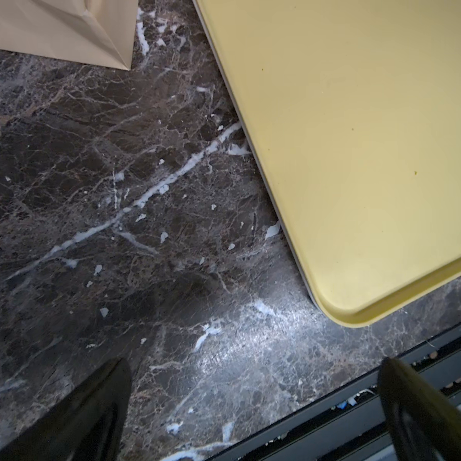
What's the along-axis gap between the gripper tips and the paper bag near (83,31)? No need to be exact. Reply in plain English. Around 0.15 metres forward.
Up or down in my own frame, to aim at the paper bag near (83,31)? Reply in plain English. Shift up, then it points at the paper bag near (83,31).
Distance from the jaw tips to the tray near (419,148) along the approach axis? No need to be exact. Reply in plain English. Around 0.16 metres forward.
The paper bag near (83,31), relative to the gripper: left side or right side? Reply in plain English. Left.
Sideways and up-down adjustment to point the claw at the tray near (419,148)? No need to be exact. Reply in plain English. Needs 0.14 metres right and 0.04 metres up to point at the tray near (419,148).
